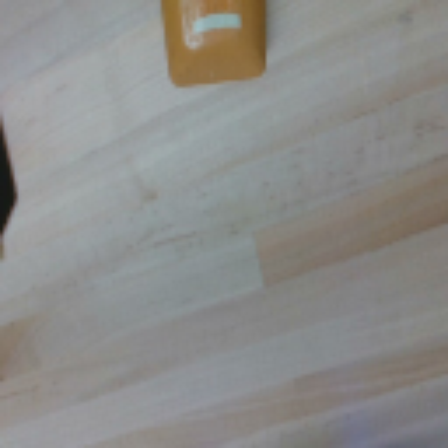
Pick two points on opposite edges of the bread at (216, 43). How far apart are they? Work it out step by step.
Actual size ≈ 4.3 cm
Opposite edges: (166, 43), (264, 43)
Apparent size = 264 − 166 = 98 px
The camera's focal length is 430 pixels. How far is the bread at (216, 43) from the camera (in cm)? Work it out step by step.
Depth = focal length × actual size ÷ apparent size = 430 × 4.3 ÷ 98 = 18.9 cm
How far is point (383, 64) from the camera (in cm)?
22.0
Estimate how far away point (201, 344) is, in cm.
30.1
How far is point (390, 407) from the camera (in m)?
0.332
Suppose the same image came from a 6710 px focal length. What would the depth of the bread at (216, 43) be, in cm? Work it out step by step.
Depth = focal length × actual size ÷ apparent size = 6710 × 4.3 ÷ 98 = 294.4 cm
